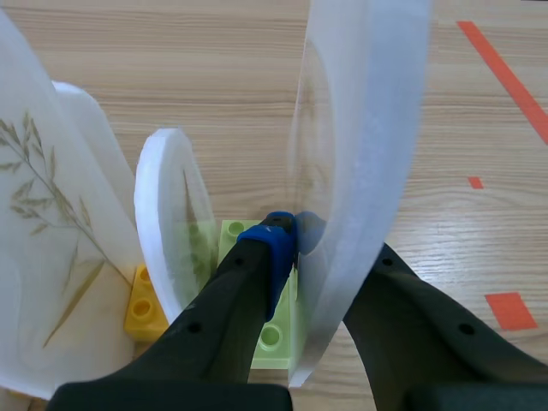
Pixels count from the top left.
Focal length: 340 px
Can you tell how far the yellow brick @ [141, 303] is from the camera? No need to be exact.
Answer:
0.15 m.
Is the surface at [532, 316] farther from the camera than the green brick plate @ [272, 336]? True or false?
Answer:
True.
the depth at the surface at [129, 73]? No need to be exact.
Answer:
0.28 m.
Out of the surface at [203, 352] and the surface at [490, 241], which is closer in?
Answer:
The surface at [203, 352].
